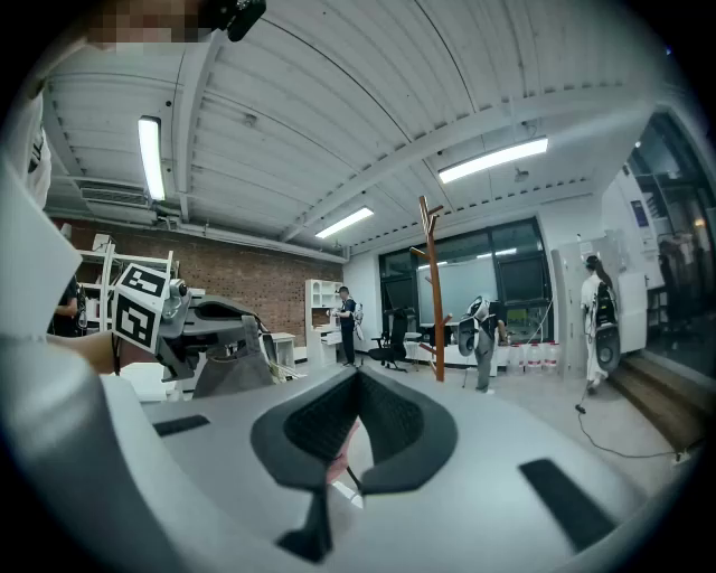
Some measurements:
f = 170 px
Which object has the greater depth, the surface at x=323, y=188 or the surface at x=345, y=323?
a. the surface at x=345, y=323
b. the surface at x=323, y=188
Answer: a
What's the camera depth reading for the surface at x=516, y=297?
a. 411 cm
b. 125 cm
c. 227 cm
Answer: c
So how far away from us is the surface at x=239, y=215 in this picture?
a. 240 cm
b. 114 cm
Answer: a
